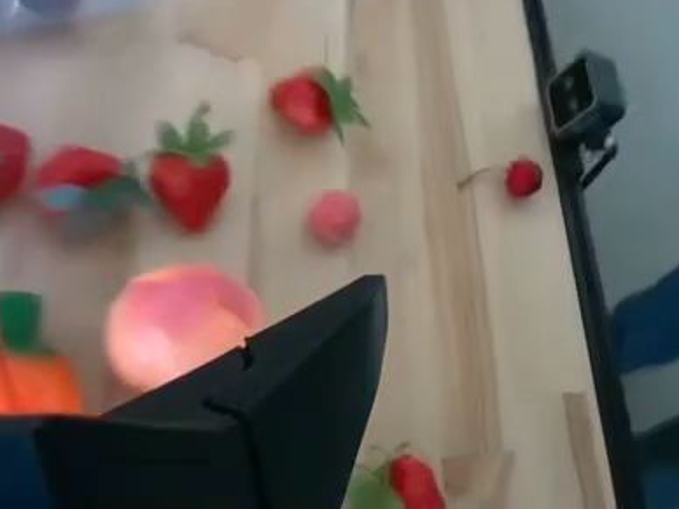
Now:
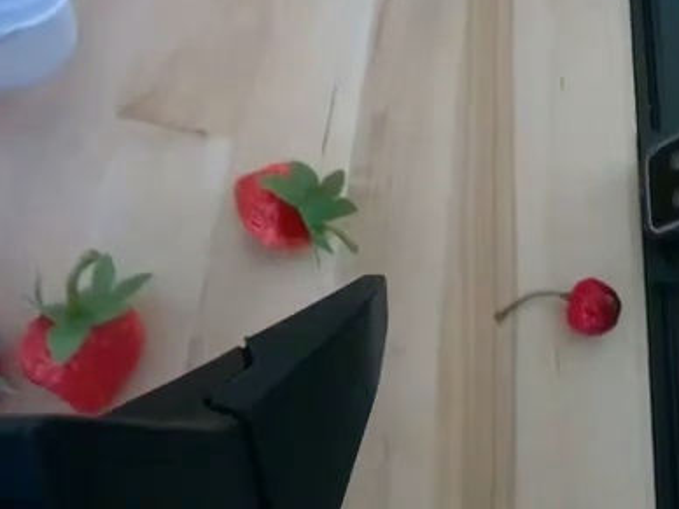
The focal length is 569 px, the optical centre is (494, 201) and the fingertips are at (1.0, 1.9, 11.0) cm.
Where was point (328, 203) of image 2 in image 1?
[345, 97]
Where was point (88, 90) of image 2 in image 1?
[151, 23]
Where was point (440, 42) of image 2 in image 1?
[394, 10]
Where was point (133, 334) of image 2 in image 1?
[222, 176]
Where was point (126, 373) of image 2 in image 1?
[213, 206]
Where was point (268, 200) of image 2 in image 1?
[309, 88]
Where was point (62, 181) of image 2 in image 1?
[141, 82]
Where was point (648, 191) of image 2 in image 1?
[550, 107]
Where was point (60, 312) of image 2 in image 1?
[180, 149]
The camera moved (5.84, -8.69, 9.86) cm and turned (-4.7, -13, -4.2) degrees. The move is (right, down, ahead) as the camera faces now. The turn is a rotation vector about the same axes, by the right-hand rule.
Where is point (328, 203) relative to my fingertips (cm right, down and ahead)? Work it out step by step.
Match in image 1: (345, 97)
Lens distortion: small
Without the rotation = (345, 97) rotated by (4.7, 13, 4.2) degrees = (485, 46)
Parallax in x = 485 - 328 = 157 px
Pixels from centre = 485 - 494 = -9 px
Depth = (focal length * move right - pixels from centre * move ahead) / parallax = (569 * 5.84 - (-9) * 9.86) / 157 = (3322.96 - (-88.74)) / 157 = 3411.7 / 157 = 21.7 cm
Right of the camera = (x - centre x) * depth / focal length = (328 - 494) * 21.7 / 569 = -6.3 cm
Down from the camera = (y - centre y) * depth / focal length = (203 - 201) * 21.7 / 569 = 0.1 cm
From the fingertips = (right, down, depth) - fingertips = (-6.3, 0.1, 21.7) - (1.0, 1.9, 11.0) = (-7.3, -1.8, 10.7) cm
Between the fingers? no
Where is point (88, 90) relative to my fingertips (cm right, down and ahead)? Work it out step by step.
Match in image 1: (151, 23)
Lens distortion: small
Without the rotation = (151, 23) rotated by (4.7, 13, 4.2) degrees = (315, -28)
Parallax in x = 315 - 88 = 227 px
Pixels from centre = 315 - 494 = -179 px
Depth = (focal length * move right - pixels from centre * move ahead) / parallax = (569 * 5.84 - (-179) * 9.86) / 227 = (3322.96 - (-1764.94)) / 227 = 5087.9 / 227 = 22.4 cm
Right of the camera ~ -16.2 cm
Down from the camera ~ -4.5 cm
From the fingertips = (right, down, depth) - fingertips = (-16.2, -4.5, 22.4) - (1.0, 1.9, 11.0) = (-17.2, -6.4, 11.4) cm
Between the fingers? no
